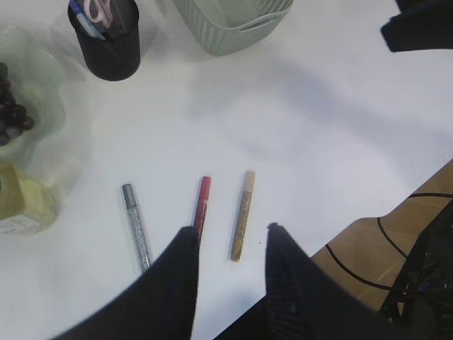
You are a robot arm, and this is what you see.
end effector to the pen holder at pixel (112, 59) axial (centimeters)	38.1
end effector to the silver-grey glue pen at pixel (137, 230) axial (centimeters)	29.3
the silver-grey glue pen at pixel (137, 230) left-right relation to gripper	left
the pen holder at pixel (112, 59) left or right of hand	left
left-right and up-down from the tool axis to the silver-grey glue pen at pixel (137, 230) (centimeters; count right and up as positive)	[-12.2, -18.1]
